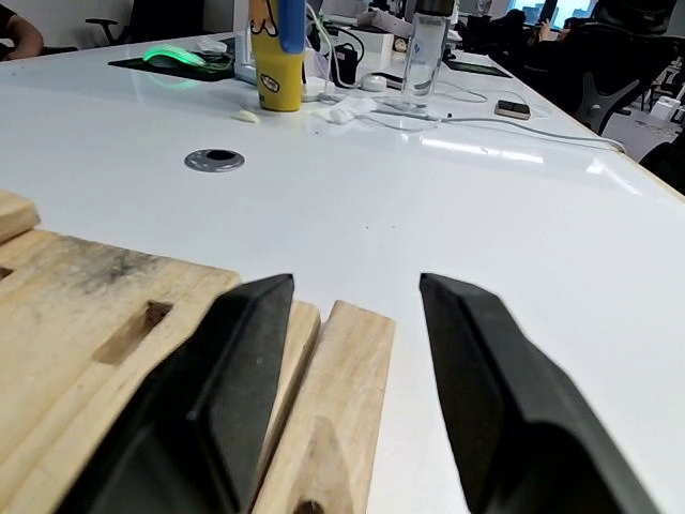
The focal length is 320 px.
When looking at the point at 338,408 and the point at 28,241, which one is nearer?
the point at 338,408

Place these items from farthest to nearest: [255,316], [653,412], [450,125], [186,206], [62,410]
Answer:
[450,125]
[186,206]
[653,412]
[62,410]
[255,316]

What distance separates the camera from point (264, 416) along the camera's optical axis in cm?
8.0

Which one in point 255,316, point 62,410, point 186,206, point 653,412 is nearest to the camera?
point 255,316

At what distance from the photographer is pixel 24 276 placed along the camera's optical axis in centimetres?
15.8

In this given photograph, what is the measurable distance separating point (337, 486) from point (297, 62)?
0.568 m

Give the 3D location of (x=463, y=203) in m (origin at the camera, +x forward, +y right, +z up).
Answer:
(0.336, 0.121, 0.073)

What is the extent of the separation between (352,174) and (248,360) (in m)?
0.325

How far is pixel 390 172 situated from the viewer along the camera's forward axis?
1.245 feet

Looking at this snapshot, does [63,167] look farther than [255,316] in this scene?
Yes

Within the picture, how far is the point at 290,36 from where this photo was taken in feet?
1.519

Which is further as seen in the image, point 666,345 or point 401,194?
point 401,194

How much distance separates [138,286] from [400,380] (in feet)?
0.458

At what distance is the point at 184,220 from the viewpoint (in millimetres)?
258

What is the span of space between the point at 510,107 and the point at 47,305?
0.843m

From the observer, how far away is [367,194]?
0.330 metres

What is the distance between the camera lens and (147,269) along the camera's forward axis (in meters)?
0.172

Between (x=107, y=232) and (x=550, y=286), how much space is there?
32.8 cm

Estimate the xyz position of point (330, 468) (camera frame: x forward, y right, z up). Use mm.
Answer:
(110, -6, -66)

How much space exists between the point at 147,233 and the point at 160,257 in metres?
0.076

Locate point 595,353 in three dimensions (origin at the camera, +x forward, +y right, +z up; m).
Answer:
(0.197, 0.151, -0.048)

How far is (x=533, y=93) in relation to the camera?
3.194ft

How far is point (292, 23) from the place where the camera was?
0.452 metres
